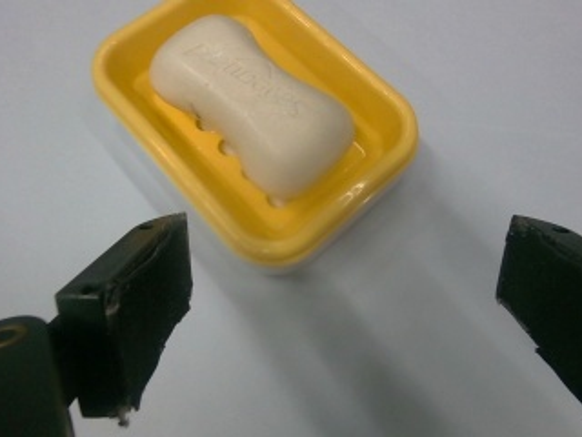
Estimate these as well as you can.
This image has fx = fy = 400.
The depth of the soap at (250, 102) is 15.5 centimetres.
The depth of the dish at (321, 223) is 14.6 centimetres.
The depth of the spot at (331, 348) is 16.7 centimetres.
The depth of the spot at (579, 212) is 18.5 centimetres.
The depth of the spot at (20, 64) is 21.5 centimetres.
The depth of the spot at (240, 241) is 14.5 centimetres.
